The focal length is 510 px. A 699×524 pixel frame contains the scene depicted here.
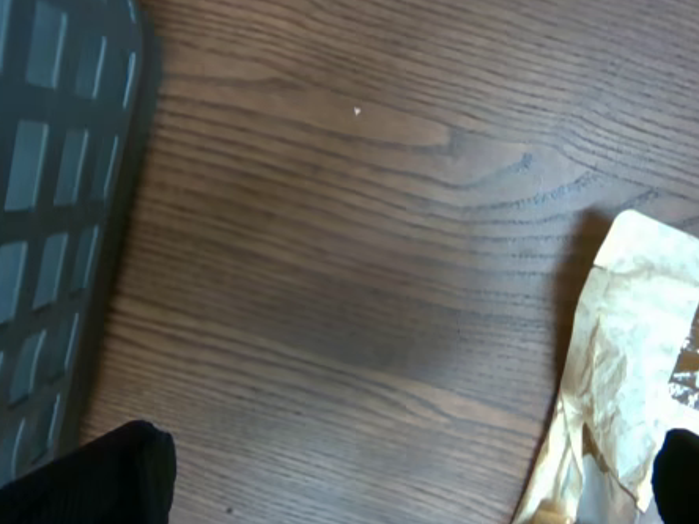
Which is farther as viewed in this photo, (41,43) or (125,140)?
(125,140)

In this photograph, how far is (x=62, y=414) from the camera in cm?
25.8

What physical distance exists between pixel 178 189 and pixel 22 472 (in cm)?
13.8

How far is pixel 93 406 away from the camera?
278mm

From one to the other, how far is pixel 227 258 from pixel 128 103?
8.0 cm

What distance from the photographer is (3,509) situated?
0.219 feet

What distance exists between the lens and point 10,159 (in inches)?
6.36

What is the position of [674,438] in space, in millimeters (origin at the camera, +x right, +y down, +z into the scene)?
(57, 31, 83)

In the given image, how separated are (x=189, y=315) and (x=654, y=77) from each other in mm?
249

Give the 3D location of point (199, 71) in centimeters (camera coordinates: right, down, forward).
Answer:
(-6.9, -8.9, 24.9)

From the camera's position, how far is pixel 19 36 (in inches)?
5.91

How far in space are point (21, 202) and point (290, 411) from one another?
0.494 feet

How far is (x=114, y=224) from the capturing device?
254 mm

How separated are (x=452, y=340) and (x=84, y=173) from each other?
174mm

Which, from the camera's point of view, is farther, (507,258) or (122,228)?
(122,228)

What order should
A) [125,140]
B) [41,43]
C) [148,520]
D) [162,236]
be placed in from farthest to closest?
[162,236]
[125,140]
[41,43]
[148,520]

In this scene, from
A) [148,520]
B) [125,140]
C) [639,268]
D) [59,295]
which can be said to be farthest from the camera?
[125,140]

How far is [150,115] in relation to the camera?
25.3cm

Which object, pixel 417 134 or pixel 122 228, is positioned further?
pixel 122 228

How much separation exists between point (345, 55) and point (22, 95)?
0.430 ft

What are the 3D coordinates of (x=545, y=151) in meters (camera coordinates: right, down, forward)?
(0.092, -0.052, 0.231)

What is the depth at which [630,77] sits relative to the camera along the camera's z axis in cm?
22.2

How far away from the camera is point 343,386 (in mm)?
259
